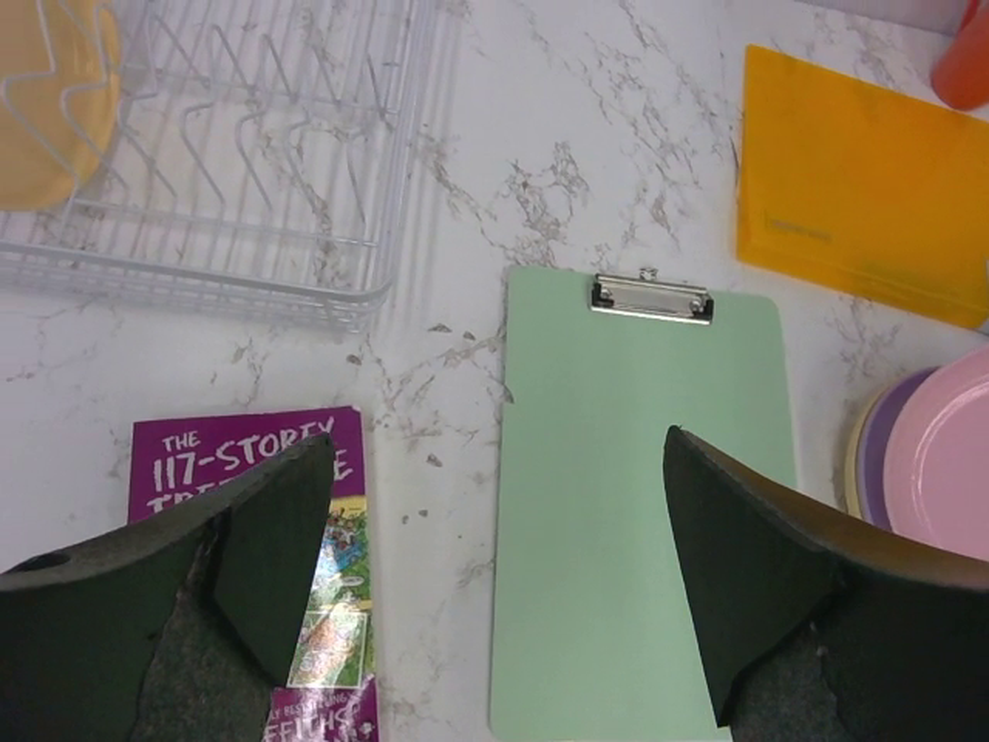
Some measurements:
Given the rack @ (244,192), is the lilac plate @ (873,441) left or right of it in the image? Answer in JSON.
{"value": "right"}
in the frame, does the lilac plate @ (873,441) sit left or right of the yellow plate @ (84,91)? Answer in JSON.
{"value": "right"}
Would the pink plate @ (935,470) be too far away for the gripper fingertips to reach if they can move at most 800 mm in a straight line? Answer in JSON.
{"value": false}
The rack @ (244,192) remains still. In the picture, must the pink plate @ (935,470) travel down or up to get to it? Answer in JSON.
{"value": "up"}
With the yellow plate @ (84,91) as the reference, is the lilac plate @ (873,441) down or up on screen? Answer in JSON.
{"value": "down"}
